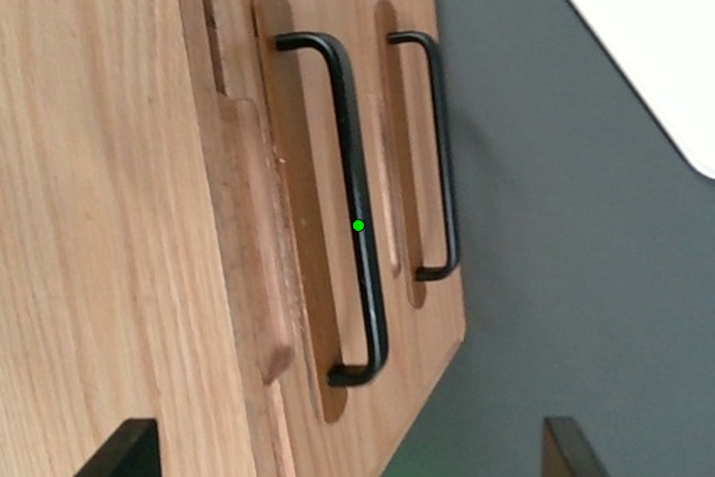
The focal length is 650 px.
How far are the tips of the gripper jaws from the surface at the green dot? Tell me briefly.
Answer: 14.7 cm.
